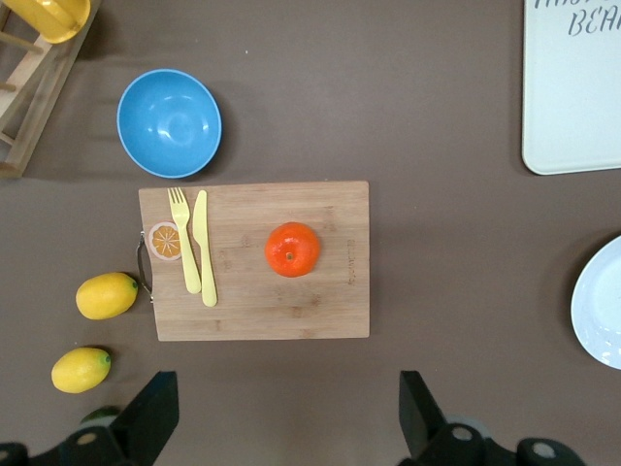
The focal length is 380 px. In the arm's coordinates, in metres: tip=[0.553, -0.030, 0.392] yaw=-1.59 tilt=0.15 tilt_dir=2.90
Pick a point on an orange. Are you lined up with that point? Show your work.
Orange: pixel (292, 247)
Where the gripper would land: (315, 216)
Offset right in the image ≈ -0.028 m
Offset up in the image ≈ -0.029 m
Image right, in the arm's axes = (cos(yaw), sin(yaw)) = (cos(-1.59), sin(-1.59)) = (-0.019, -1.000)
Image up, in the arm's axes = (-sin(yaw), cos(yaw)) = (1.000, -0.019)
Move = offset right × image right + offset up × image up = -0.028 × (-0.019, -1.000) + (-0.029) × (1.000, -0.019) = (-0.028, 0.029) m
Target = tip + move = (0.553, -0.030) + (-0.028, 0.029) = (0.525, -0.001) m
Distance to move = √((-0.028)² + 0.029²) = 0.040 m
Lined up (within 0.02 m)? 0.040 ≥ 0.02, so no
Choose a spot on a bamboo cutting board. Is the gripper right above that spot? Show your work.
Bamboo cutting board: pixel (262, 305)
Where the gripper would land: (315, 216)
Offset right in the image ≈ -0.082 m
Offset up in the image ≈ -0.134 m
Image right, in the arm's axes = (cos(yaw), sin(yaw)) = (cos(-1.59), sin(-1.59)) = (-0.019, -1.000)
Image up, in the arm's axes = (-sin(yaw), cos(yaw)) = (1.000, -0.019)
Move = offset right × image right + offset up × image up = -0.082 × (-0.019, -1.000) + (-0.134) × (1.000, -0.019) = (-0.132, 0.085) m
Target = tip + move = (0.553, -0.030) + (-0.132, 0.085) = (0.421, 0.055) m
Distance to move = √((-0.132)² + 0.085²) = 0.157 m
Lined up (within 0.02 m)? 0.157 ≥ 0.02, so no
